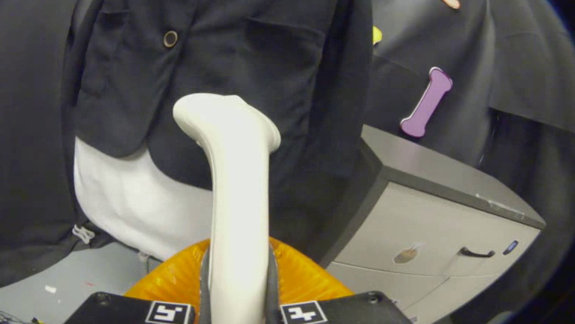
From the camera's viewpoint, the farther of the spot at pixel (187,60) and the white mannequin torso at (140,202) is the white mannequin torso at (140,202).
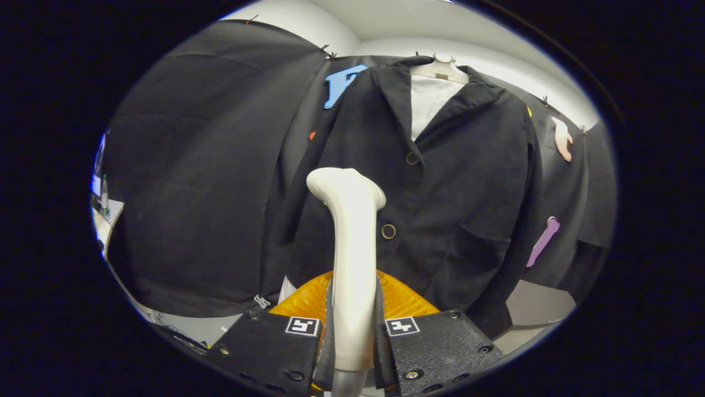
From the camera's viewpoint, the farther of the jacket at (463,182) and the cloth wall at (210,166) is the cloth wall.
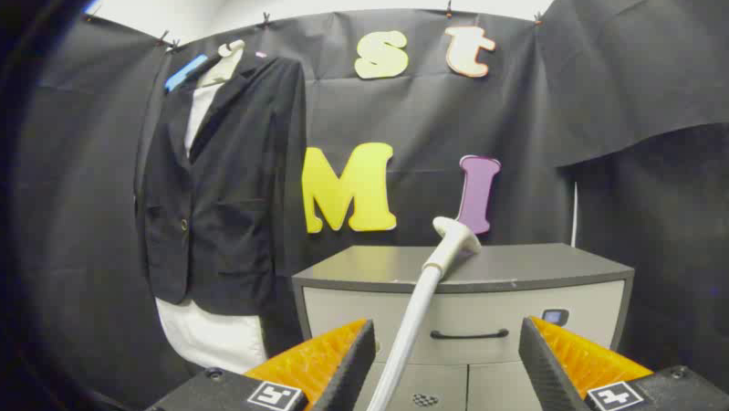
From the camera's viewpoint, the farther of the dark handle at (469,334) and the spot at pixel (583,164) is the spot at pixel (583,164).
